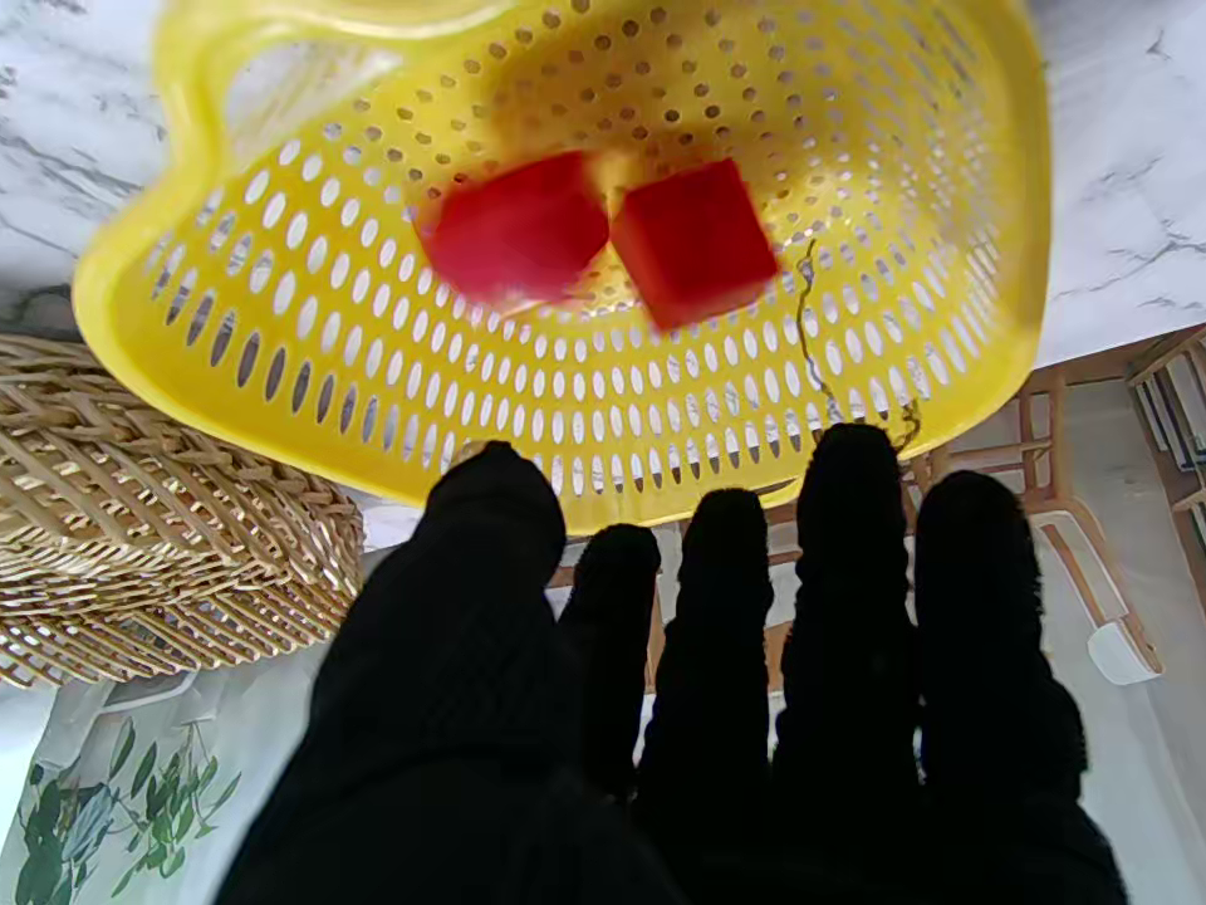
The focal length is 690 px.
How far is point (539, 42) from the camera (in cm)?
14.1
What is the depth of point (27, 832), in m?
0.813
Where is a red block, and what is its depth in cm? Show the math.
Pixel: (687, 234)
Edges: (664, 179), (720, 313)
Span in pixels = √((720 − 664)² + (313 − 179)²) = 145 px
True span ≈ 3.6 cm
Depth = focal length × true span / span in pixels = 690 × 3.6 / 145 = 17.1 cm
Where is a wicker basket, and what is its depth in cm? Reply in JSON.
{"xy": [40, 580], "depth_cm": 37.3}
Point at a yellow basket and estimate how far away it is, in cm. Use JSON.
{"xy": [269, 316], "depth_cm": 15.2}
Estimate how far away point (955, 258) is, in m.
0.161
